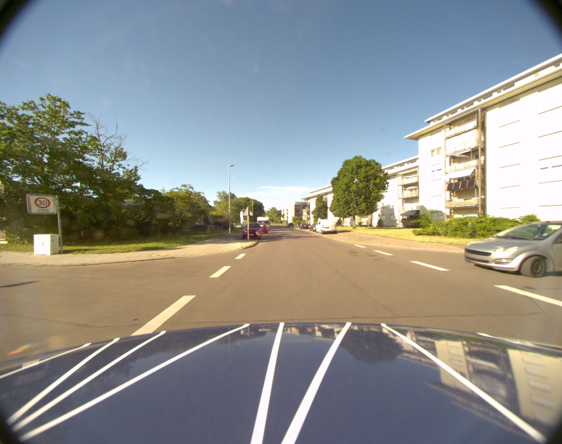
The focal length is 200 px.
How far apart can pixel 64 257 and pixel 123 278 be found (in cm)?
690

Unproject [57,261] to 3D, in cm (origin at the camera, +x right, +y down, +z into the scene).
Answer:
(-1023, 169, 898)

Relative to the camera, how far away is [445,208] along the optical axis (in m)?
33.3

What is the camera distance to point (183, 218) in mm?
24705

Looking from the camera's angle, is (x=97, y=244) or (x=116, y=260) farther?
(x=97, y=244)

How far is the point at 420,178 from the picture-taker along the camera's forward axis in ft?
124

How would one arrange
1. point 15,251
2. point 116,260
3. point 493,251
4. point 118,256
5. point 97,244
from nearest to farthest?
point 493,251
point 116,260
point 118,256
point 15,251
point 97,244

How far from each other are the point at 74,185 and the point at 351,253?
19.4m

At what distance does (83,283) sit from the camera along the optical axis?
18.9 ft

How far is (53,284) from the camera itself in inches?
226

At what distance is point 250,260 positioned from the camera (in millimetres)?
8855

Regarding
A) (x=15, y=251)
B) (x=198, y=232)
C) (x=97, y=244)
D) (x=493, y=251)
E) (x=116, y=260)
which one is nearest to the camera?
(x=493, y=251)

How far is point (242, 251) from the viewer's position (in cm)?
1194

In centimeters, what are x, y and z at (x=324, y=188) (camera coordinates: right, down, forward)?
(1609, -1375, 7560)

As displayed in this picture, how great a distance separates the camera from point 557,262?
4896 mm

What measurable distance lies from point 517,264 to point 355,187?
79.4 feet

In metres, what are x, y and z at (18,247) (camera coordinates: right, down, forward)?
(-16.83, 1.46, 12.58)

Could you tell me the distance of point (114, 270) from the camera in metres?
7.48

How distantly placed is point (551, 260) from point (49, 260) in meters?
18.1

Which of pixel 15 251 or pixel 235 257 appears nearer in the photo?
pixel 235 257

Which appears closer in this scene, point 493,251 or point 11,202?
point 493,251

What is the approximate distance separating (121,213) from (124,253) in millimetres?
10026

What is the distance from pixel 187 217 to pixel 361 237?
797 inches
